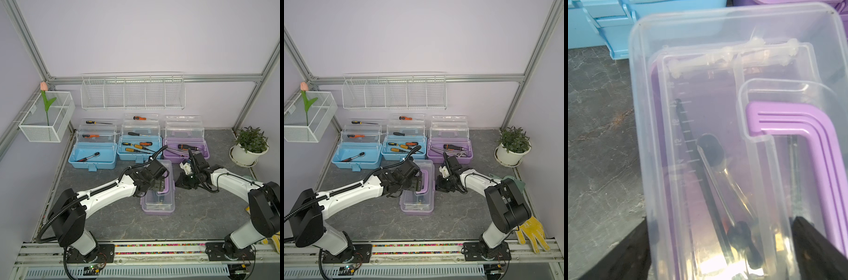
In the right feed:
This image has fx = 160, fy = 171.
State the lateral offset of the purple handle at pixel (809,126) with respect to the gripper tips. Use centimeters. right 5.6
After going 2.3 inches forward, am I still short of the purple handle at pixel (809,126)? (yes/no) no
